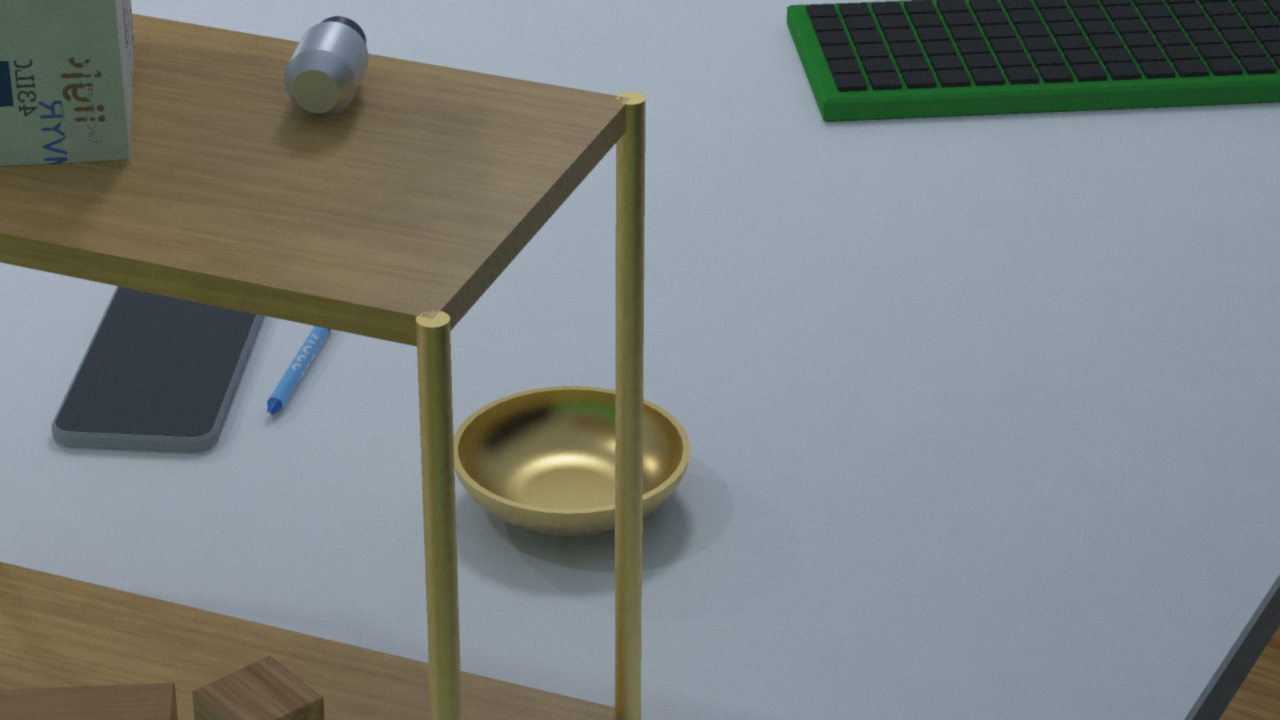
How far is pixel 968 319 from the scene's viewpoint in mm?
1416

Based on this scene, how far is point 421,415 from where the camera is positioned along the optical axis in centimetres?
88.4

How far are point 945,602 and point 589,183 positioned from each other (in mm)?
406

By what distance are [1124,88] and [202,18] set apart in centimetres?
53.1

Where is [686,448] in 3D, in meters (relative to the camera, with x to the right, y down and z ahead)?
(0.020, 0.038, 1.263)

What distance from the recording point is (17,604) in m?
1.190

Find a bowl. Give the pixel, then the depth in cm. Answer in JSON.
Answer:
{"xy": [562, 459], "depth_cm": 129.8}

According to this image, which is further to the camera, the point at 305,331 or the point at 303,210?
the point at 305,331

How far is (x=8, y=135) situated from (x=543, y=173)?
0.564ft

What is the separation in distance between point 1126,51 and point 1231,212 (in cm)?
16.4

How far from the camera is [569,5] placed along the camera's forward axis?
173.5 cm

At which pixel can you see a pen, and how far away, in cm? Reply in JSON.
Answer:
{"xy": [296, 370], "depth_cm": 135.7}

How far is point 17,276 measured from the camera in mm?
1447

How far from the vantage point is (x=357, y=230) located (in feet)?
3.010

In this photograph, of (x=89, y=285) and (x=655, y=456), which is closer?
(x=655, y=456)

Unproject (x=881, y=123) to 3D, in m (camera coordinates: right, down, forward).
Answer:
(0.131, -0.128, 1.601)

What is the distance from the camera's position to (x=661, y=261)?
1.465 metres

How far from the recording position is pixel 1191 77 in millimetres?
1621

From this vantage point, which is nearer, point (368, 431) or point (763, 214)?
point (368, 431)
